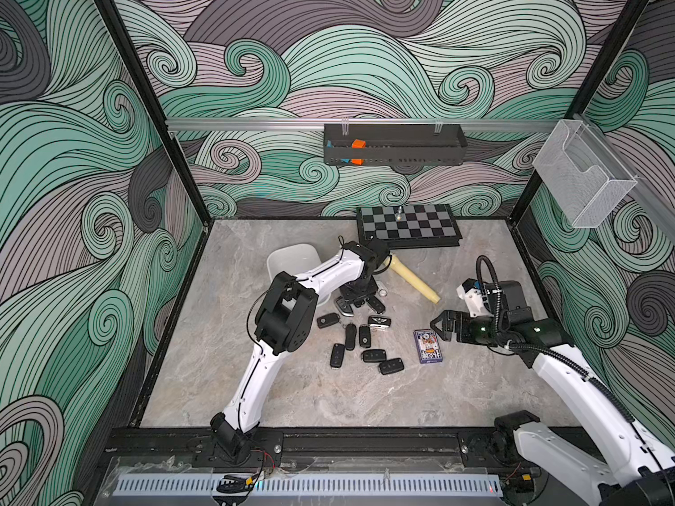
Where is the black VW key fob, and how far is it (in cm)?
(332, 318), 95.9 cm
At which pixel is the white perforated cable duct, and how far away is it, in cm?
(379, 485), 70.7 cm
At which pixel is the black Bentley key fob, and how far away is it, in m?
(374, 321), 0.952 m
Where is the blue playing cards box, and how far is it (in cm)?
(426, 340), 90.3 cm
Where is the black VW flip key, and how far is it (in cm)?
(365, 335), 92.5 cm
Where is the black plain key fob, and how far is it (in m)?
(351, 329), 0.936 m
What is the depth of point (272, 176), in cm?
114.9
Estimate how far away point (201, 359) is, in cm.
89.1
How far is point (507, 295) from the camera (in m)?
0.606
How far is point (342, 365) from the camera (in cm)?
87.7
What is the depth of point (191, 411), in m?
0.807
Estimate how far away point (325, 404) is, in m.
0.817
